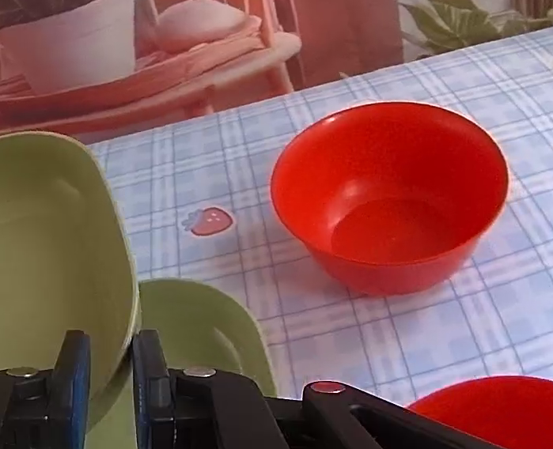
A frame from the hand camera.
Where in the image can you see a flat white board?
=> No flat white board visible
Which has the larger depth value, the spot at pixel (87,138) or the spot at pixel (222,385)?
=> spot at pixel (87,138)
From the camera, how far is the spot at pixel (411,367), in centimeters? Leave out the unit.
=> 26.7
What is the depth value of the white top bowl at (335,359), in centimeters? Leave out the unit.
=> White top bowl not found
